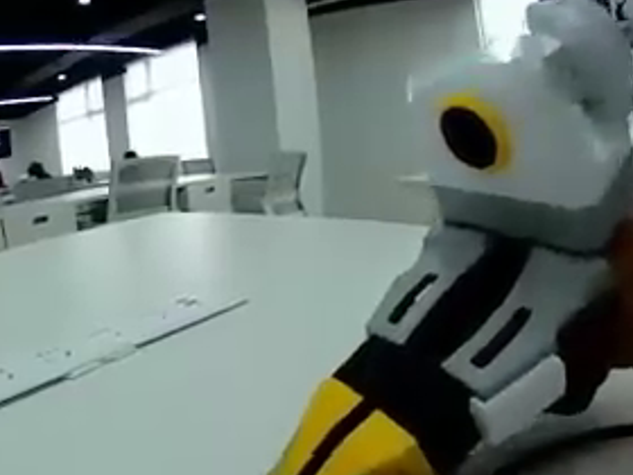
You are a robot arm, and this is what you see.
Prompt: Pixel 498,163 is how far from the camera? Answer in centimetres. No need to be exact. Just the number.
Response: 15

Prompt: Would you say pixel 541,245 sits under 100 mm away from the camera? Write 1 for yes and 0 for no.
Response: 0

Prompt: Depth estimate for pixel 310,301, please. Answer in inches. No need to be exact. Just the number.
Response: 15

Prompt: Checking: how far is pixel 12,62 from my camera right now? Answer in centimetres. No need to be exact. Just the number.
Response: 495

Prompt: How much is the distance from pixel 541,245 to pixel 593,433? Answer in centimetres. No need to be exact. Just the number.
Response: 11

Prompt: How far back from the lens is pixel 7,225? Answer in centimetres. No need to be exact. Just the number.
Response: 188

